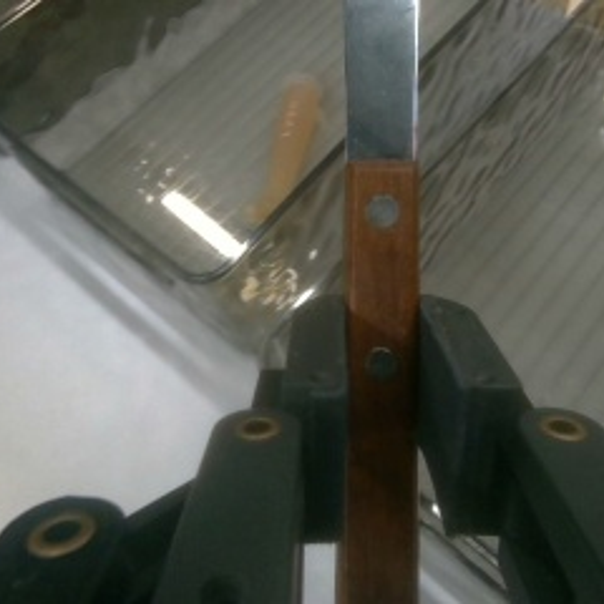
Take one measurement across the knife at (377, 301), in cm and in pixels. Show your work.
True size ≈ 1.2 cm
Edges: (346, 301), (418, 302)
Size in the image = sqrt((418 - 346)^2 + (302 - 301)^2) = 72 px
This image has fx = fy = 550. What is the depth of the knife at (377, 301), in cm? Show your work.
Distance from the camera = focal length * true size / size in the image = 550 * 1.2 / 72 = 9.2 cm
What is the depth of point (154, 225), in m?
0.261
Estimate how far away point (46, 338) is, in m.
0.243
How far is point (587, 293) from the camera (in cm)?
22.9
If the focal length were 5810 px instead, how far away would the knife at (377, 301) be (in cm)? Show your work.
Distance from the camera = focal length * true size / size in the image = 5810 * 1.2 / 72 = 96.8 cm
